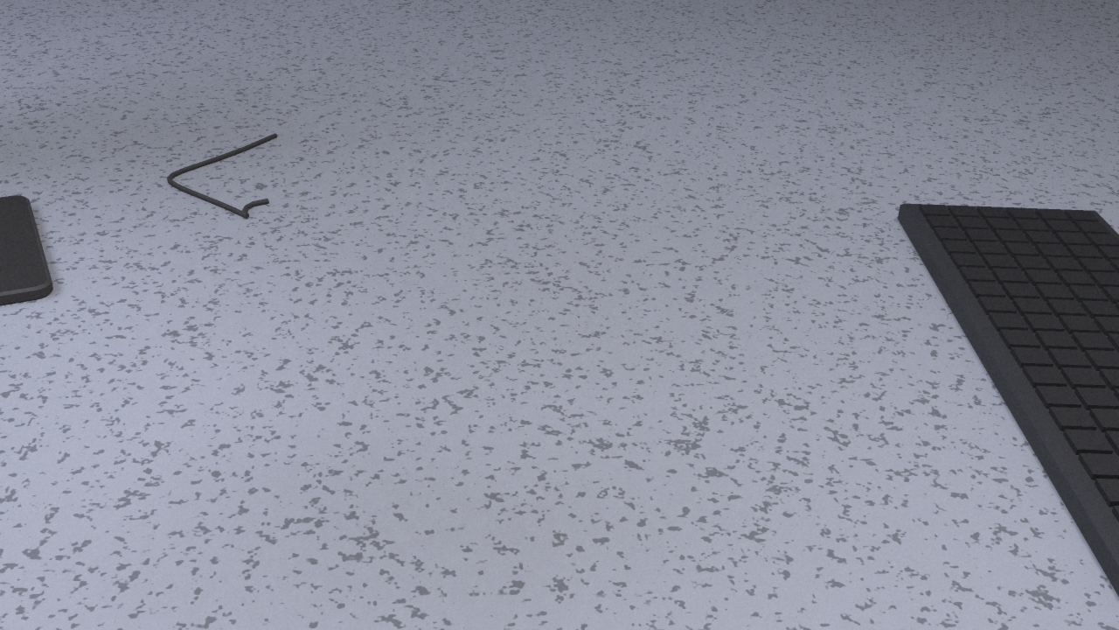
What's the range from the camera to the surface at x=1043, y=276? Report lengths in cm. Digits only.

68.4

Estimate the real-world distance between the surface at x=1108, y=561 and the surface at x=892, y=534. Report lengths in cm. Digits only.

8.3

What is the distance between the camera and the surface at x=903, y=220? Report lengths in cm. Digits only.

77.7

